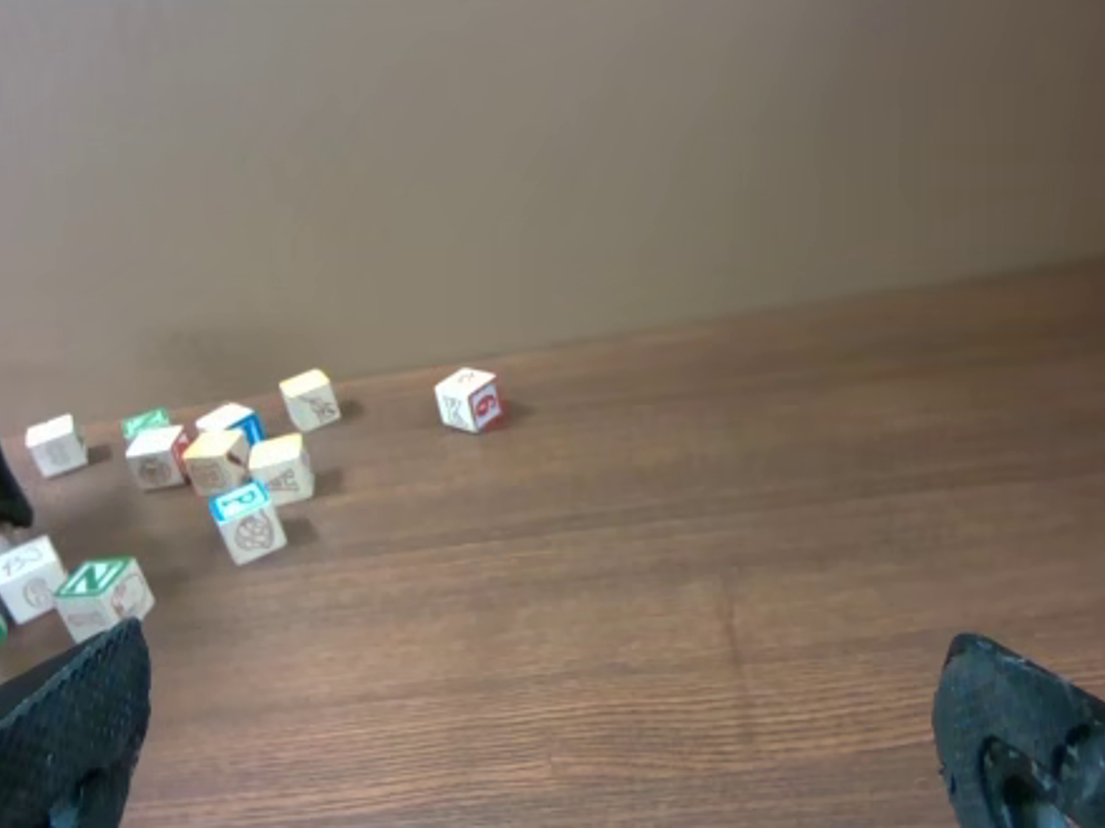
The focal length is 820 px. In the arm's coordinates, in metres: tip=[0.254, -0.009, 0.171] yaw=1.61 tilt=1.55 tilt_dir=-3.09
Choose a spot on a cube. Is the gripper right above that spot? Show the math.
Cube: pixel (106, 597)
Going straight down, the gripper lands: below the picture
Error right in the picture ~ -0.244 m
Error up in the picture ~ 0.235 m
Picture right, in the arm's axes = (cos(yaw), sin(yaw)) = (cos(1.61), sin(1.61)) = (-0.039, 0.999)
Picture up, in the arm's axes = (-sin(yaw), cos(yaw)) = (-0.999, -0.039)
Move = error right * picture right + error up * picture up = -0.244 * (-0.039, 0.999) + 0.235 * (-0.999, -0.039) = (-0.225, -0.253) m
Target = tip + move = (0.254, -0.009) + (-0.225, -0.253) = (0.029, -0.262) m
Length of the move = sqrt((-0.225)**2 + (-0.253)**2) = 0.339 m
Lined up (within 0.02 m)? 0.339 >= 0.02, so no
